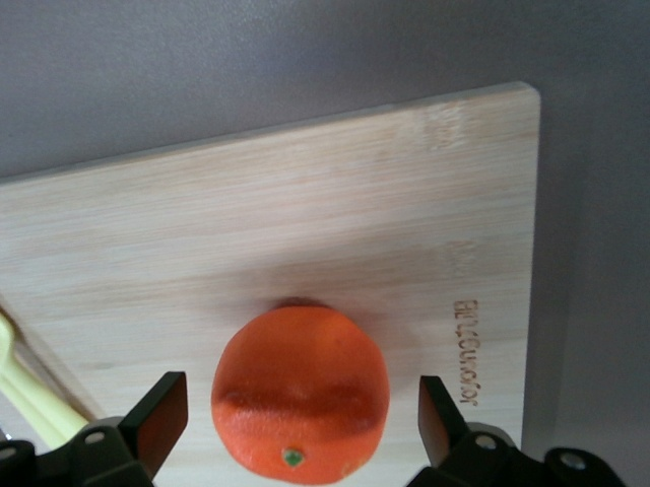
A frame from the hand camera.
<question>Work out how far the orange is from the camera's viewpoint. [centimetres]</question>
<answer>13.8 centimetres</answer>
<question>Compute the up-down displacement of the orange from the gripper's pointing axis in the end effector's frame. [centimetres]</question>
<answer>1.4 centimetres up</answer>
